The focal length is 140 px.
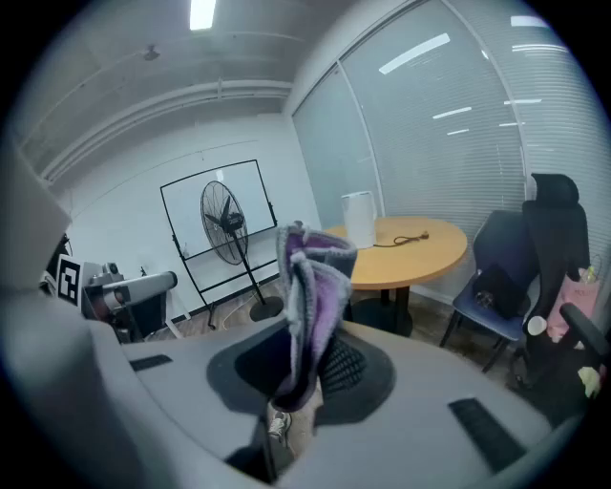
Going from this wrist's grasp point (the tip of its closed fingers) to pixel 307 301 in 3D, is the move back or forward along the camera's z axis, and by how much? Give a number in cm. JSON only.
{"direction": "back", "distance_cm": 2.8}

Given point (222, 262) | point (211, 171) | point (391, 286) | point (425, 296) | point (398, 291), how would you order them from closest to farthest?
point (391, 286) → point (398, 291) → point (425, 296) → point (211, 171) → point (222, 262)

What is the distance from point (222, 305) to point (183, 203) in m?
1.497

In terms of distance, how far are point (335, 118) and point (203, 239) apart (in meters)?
2.003

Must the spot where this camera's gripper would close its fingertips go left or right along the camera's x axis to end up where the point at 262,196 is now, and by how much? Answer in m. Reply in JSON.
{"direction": "left", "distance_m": 0.568}

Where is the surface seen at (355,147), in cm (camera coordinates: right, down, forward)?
(47.6, -93.8, 121.9)

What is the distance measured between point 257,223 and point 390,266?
5.441 ft

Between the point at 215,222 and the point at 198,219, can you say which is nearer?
the point at 215,222

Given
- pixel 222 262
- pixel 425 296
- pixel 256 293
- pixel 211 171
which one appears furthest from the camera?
pixel 256 293

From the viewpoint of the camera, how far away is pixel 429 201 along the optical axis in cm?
86.2

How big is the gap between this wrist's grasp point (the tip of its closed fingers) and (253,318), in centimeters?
165.5

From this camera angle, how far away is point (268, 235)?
2089mm

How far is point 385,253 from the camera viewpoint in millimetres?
563

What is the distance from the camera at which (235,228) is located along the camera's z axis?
4.240ft

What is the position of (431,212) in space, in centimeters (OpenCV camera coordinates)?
(93.2, -23.3, 87.4)

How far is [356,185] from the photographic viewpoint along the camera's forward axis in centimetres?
140.5

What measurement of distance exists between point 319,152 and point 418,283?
1.838m

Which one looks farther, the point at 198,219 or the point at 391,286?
the point at 198,219

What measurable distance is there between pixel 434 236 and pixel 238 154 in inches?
93.40

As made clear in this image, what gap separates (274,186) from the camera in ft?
6.661

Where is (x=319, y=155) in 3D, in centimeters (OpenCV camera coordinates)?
(16.1, -113.8, 168.4)

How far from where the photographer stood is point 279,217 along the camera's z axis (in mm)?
2118

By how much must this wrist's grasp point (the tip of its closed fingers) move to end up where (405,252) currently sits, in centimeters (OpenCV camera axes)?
(40.7, -1.6, 41.3)

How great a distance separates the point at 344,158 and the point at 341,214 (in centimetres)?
67.0

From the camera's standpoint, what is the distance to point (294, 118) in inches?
69.59

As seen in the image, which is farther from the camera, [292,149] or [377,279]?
[292,149]

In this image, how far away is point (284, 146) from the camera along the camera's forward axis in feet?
6.557
